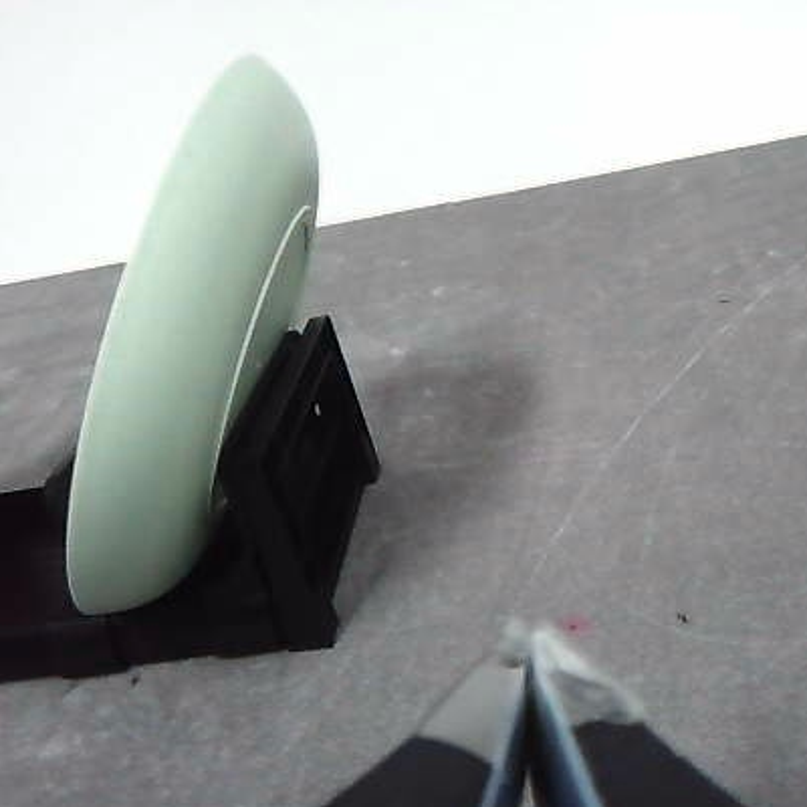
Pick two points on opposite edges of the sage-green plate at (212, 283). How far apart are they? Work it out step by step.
Real size ≈ 17.9 cm
Edge pixels: (86, 612), (288, 87)
Size in the image = sqrt((288 - 86)^2 + (612 - 87)^2) = 563 px
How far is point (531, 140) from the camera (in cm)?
72.3
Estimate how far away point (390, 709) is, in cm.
29.5
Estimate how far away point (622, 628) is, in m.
0.305
